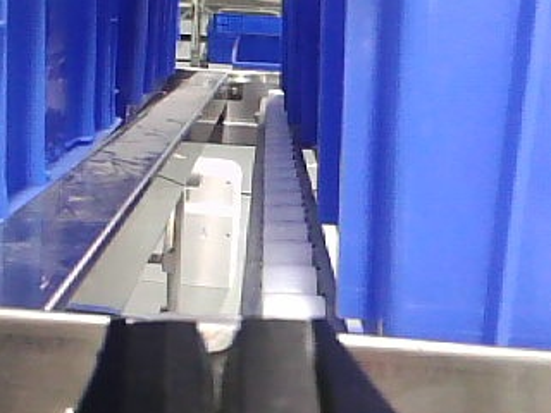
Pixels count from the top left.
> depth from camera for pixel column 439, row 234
The depth is 22.8cm.
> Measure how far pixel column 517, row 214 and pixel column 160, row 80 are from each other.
Roughly 73.9cm in a straight line.
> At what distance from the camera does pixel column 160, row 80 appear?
Approximately 92.2cm.
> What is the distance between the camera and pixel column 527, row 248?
About 22.4cm.
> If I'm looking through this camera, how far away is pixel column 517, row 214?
About 22.0cm.
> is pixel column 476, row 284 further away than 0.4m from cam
Nope.
